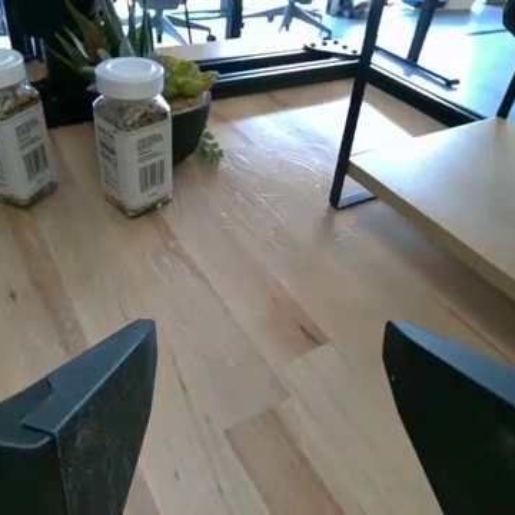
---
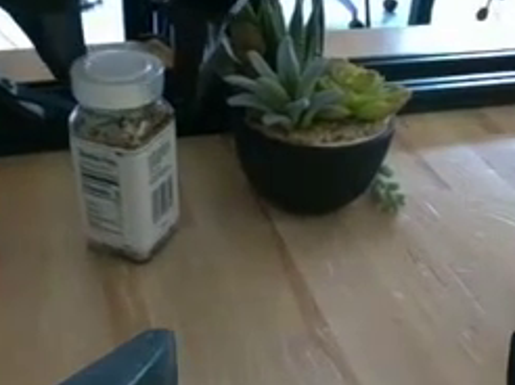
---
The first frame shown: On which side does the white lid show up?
left
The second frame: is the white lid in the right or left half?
left
